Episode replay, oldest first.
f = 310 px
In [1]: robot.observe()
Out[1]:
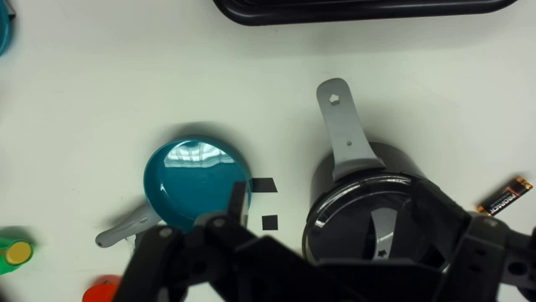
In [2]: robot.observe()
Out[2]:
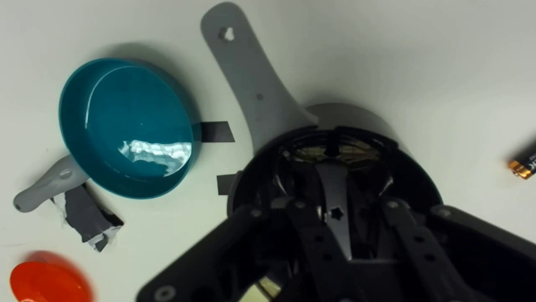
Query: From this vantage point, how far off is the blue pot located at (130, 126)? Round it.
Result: about 0.26 metres
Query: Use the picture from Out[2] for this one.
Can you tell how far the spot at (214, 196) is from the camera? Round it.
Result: about 0.27 metres
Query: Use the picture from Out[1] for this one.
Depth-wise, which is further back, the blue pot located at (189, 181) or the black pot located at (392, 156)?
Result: the blue pot
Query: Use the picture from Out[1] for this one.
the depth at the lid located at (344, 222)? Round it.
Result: about 0.22 metres
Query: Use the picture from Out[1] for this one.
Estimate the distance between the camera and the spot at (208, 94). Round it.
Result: about 0.30 metres
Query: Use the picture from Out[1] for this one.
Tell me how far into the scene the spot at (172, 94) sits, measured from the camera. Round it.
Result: about 0.30 metres
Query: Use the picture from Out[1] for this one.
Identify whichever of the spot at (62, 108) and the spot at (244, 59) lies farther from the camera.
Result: the spot at (62, 108)
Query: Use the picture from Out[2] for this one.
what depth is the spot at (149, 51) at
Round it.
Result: about 0.24 metres
